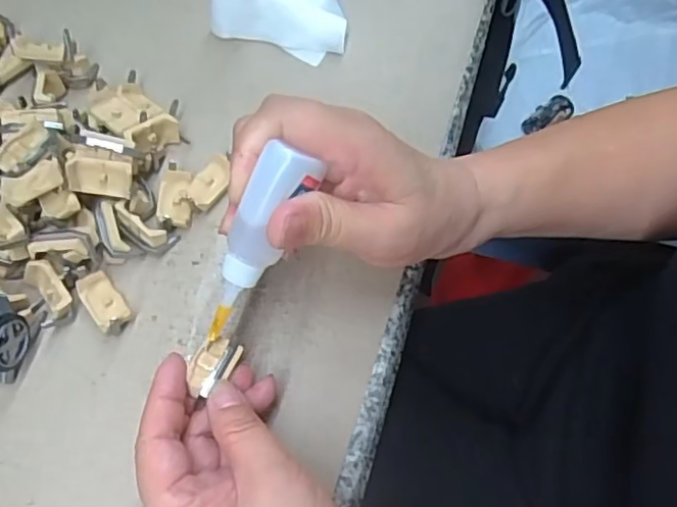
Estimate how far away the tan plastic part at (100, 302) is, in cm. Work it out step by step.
Edge pixels: (86, 275), (122, 329)
Real size: about 3.3 cm
Apparent size = sqrt((122 - 86)^2 + (329 - 275)^2) = 65 px
Focal length: about 610 px
Distance = focal length * real size / apparent size = 610 * 3.3 / 65 = 31.0 cm
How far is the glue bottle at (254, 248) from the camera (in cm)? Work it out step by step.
Edge pixels: (300, 152), (205, 342)
Real size: about 8.9 cm
Apparent size = sqrt((300 - 205)^2 + (342 - 152)^2) = 212 px
Distance = focal length * real size / apparent size = 610 * 8.9 / 212 = 25.6 cm
